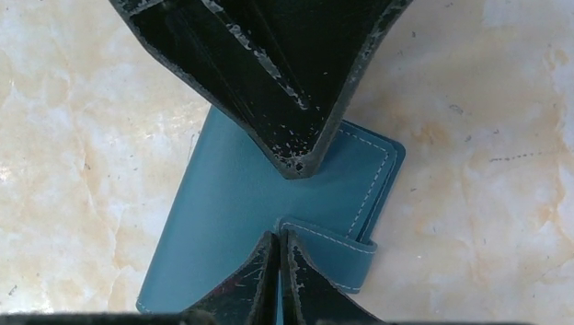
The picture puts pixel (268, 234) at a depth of 5.4 in.
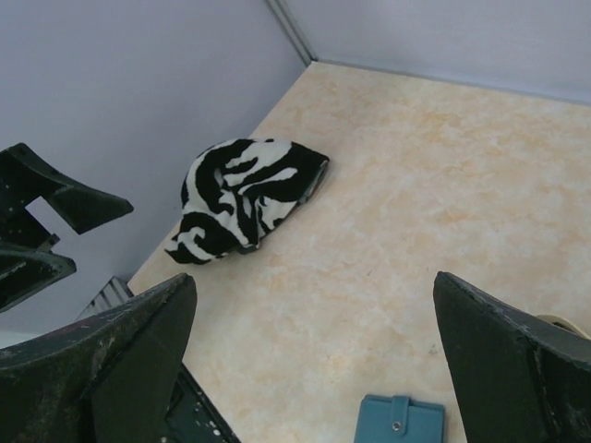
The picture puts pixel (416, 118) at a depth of 28.7 in.
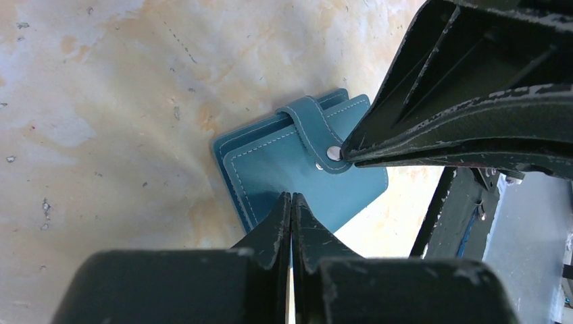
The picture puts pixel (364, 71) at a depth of 8.5 in.
